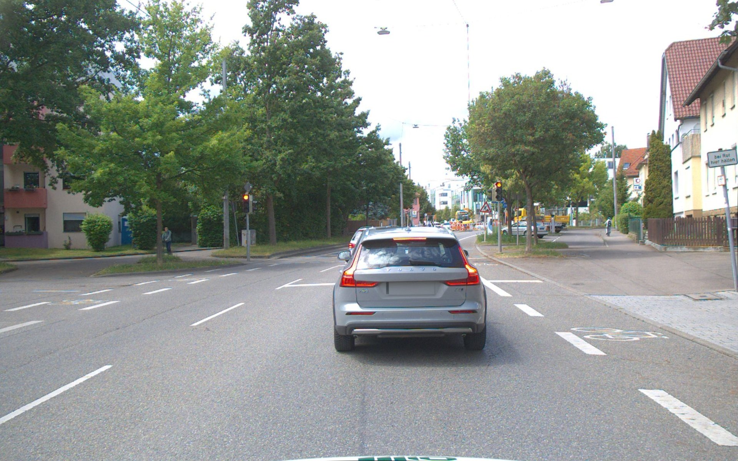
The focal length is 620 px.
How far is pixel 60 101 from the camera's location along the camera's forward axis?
85.8 ft

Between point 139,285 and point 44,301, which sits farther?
point 139,285

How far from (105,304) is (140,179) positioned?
1078cm

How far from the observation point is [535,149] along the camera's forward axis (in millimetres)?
23738

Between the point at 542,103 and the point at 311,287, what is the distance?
13.7 meters

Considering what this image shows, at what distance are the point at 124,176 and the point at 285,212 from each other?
1058 inches

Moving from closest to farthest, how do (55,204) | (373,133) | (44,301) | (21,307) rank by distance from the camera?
1. (21,307)
2. (44,301)
3. (55,204)
4. (373,133)

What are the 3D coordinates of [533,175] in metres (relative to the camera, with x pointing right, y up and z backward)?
(6.64, 2.04, -26.01)

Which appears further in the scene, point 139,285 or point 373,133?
point 373,133

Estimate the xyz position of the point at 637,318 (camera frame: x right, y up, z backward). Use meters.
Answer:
(4.39, -1.46, -10.40)

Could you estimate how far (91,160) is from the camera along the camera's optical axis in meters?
25.2

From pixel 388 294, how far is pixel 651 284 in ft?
34.1

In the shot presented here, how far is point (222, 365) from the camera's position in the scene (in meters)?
7.07

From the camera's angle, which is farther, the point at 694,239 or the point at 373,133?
the point at 373,133

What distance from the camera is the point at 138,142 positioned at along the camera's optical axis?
23274 mm

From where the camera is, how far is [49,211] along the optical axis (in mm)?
41125

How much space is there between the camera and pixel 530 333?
872 cm

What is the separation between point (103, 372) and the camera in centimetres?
701

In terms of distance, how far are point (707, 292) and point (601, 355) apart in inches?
276

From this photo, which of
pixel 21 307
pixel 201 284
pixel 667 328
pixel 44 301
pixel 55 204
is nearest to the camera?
pixel 667 328

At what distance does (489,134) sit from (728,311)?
15.2m

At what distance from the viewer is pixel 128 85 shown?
92.6ft

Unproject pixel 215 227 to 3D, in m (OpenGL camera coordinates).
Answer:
(-11.57, -0.07, -44.96)
